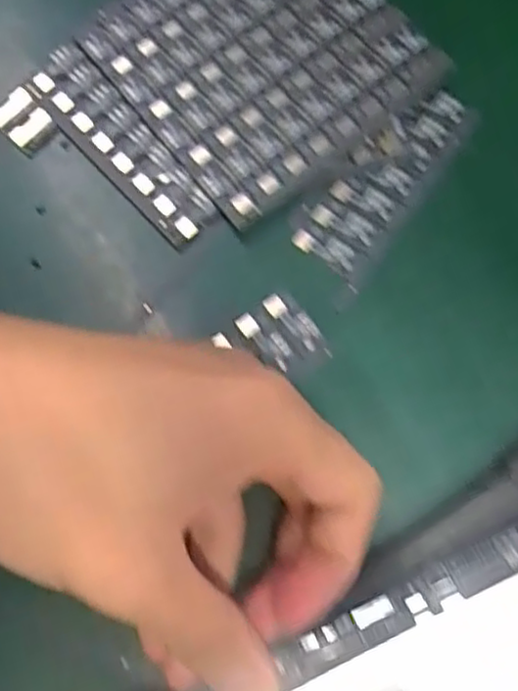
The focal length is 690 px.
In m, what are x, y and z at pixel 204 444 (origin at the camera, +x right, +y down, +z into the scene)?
(-0.014, 0.025, 0.173)

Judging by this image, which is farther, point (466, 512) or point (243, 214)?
point (243, 214)

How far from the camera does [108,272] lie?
10.08 inches

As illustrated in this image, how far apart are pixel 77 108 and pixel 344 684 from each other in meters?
0.226

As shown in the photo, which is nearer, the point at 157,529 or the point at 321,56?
the point at 157,529

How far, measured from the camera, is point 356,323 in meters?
0.250

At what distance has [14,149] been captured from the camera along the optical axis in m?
0.268

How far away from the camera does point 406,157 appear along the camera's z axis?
0.265m

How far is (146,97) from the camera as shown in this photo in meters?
0.265

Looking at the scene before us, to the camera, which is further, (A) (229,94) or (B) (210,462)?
(A) (229,94)

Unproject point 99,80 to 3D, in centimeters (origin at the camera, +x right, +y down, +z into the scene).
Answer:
(-6.3, -10.5, 27.0)

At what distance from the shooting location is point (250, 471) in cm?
18.0

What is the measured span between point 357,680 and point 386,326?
116 mm

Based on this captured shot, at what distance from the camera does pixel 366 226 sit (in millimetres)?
259

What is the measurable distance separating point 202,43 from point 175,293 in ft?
0.330

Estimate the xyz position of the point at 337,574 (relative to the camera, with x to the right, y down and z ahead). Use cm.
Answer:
(2.2, 6.5, 20.0)

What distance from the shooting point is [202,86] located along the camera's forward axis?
0.267 meters

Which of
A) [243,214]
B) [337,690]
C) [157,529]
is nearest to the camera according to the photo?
[157,529]

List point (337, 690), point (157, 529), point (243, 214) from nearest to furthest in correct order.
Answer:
point (157, 529) → point (337, 690) → point (243, 214)

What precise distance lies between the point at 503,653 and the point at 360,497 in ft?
0.221

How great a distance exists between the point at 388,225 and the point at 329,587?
13.2cm

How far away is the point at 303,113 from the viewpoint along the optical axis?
0.263 m

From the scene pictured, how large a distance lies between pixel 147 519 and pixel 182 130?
0.154 meters
